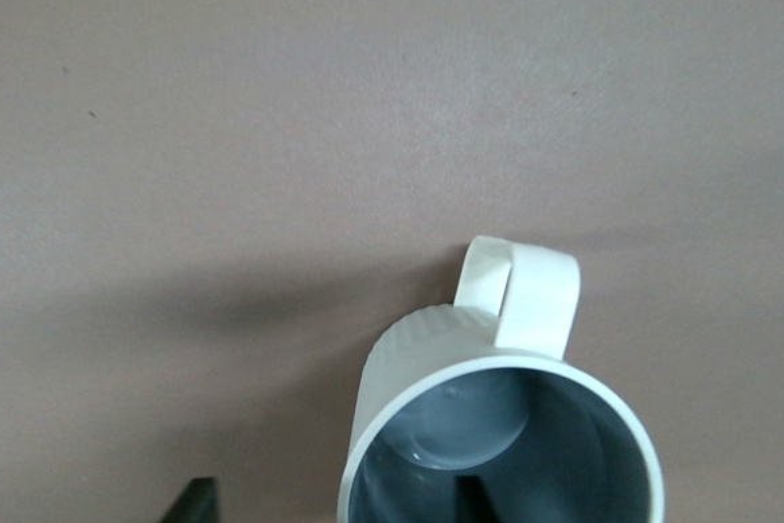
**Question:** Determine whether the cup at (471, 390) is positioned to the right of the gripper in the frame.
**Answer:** Yep

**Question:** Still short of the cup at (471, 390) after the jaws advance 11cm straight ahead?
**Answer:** Nope

